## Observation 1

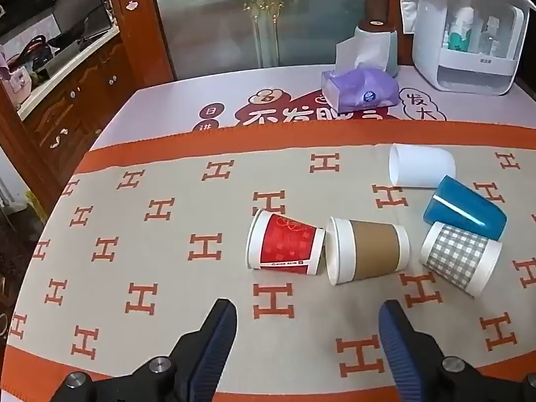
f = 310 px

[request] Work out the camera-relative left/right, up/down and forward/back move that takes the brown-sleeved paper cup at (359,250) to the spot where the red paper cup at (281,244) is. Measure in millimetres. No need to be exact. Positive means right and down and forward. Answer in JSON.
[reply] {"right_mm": -82, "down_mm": -6, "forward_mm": 11}
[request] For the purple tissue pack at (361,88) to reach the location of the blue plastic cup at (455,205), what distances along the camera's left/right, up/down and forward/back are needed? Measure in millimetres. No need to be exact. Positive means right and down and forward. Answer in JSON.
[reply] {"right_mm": 82, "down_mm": 244, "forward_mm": -202}
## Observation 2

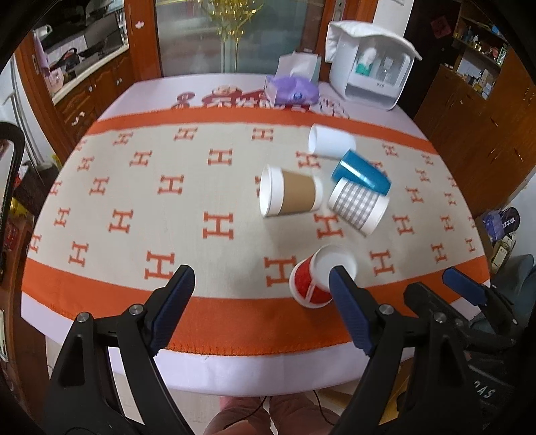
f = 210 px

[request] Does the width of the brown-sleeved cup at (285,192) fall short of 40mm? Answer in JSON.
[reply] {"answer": false}
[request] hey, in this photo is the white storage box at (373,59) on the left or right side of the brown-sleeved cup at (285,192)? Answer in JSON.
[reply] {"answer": "right"}
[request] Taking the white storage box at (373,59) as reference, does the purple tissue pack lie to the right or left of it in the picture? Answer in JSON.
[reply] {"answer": "left"}
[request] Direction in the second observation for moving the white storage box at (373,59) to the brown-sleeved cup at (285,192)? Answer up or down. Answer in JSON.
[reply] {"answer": "down"}
